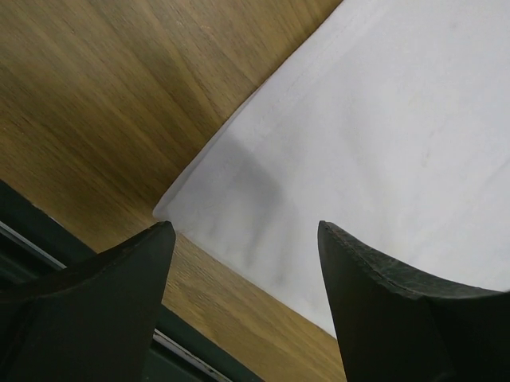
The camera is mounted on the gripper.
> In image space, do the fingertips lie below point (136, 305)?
no
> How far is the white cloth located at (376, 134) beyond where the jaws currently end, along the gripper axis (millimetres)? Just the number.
59
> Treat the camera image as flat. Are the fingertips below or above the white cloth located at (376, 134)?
below
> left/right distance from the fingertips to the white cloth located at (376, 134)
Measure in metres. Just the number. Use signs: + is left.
-0.075
